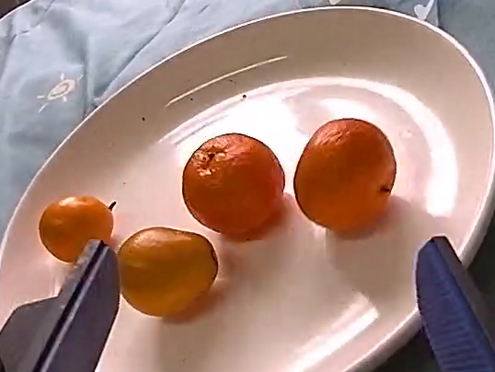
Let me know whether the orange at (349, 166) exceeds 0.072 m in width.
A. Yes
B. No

B

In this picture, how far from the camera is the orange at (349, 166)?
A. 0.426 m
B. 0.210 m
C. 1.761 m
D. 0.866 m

B

